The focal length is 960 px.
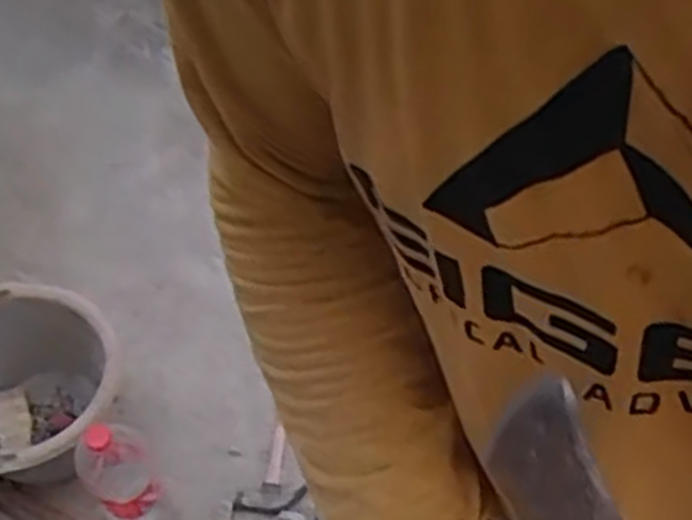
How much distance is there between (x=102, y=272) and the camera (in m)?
1.53

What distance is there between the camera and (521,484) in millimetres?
314

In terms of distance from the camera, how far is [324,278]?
0.45m

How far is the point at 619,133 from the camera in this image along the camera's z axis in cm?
25.6

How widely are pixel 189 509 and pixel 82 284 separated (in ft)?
1.41

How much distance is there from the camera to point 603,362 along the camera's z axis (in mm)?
324

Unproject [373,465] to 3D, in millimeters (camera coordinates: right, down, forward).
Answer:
(13, 97, 450)

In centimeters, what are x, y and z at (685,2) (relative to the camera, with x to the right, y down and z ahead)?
(7.4, -5.6, 21.3)

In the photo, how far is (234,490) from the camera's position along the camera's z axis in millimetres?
1334

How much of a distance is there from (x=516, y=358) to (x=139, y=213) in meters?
1.26

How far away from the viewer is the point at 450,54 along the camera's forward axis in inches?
10.59

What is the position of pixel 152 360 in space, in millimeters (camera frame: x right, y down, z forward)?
(-297, 154, 1467)

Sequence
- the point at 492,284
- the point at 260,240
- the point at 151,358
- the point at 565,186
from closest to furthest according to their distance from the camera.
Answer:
the point at 565,186 → the point at 492,284 → the point at 260,240 → the point at 151,358

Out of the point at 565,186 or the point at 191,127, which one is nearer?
the point at 565,186

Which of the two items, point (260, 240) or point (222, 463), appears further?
point (222, 463)

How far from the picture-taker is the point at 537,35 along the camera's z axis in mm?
244

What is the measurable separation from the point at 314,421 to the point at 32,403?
1.06 meters

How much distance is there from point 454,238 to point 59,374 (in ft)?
4.03

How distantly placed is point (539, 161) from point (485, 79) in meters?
0.03

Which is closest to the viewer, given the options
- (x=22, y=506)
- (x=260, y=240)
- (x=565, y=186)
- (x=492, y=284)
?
(x=565, y=186)

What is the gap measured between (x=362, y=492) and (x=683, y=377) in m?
0.18

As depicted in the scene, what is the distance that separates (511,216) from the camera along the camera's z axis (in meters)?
0.30

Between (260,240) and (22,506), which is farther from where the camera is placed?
(22,506)
